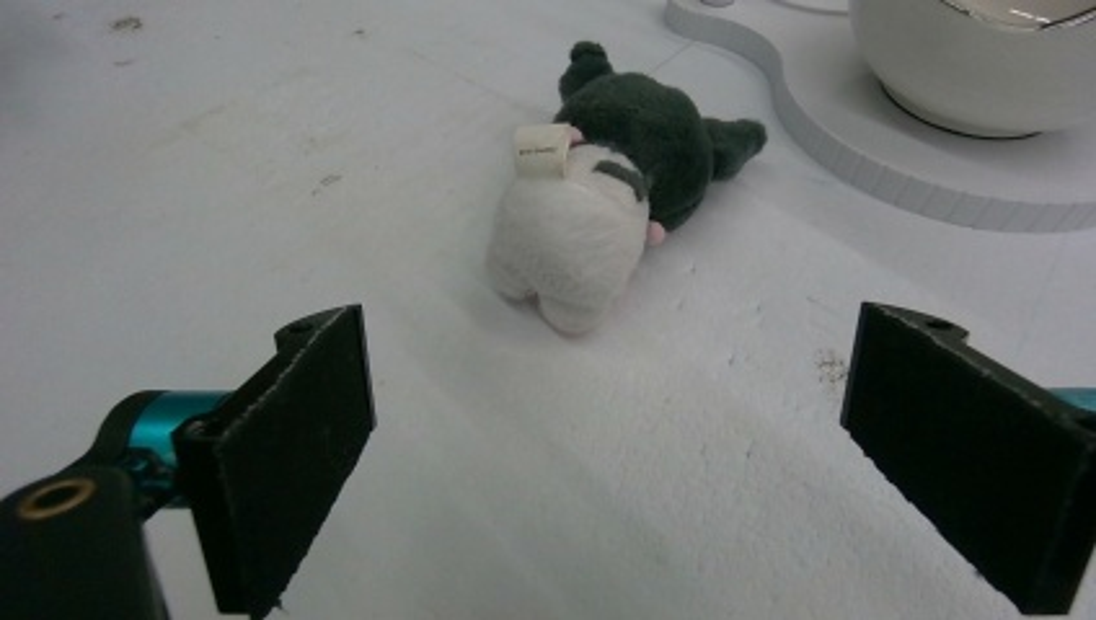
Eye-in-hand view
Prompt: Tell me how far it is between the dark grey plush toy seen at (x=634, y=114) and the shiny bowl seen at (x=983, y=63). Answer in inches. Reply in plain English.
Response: That's roughly 5.3 inches.

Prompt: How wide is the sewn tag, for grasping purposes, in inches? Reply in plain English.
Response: Somewhere near 0.6 inches.

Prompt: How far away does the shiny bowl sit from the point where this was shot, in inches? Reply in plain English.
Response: I'd say 8.1 inches.

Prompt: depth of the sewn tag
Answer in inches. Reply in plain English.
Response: About 6.5 inches.

